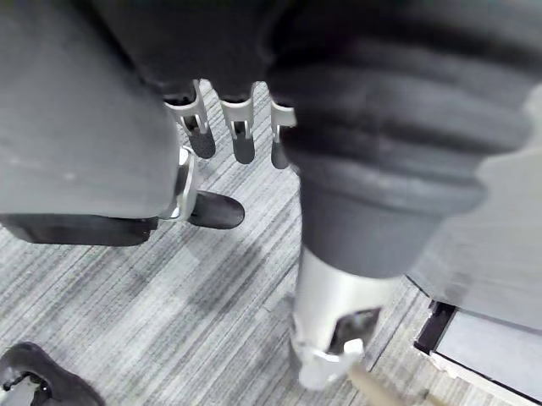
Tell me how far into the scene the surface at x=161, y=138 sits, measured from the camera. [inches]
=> 5.4 inches.
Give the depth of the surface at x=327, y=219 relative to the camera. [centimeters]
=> 6.3 centimeters.
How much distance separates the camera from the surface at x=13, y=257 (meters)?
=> 0.489 meters.
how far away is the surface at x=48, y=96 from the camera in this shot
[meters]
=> 0.079 meters.
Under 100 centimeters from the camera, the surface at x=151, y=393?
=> Yes.
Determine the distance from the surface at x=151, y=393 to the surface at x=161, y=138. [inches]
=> 22.7 inches.
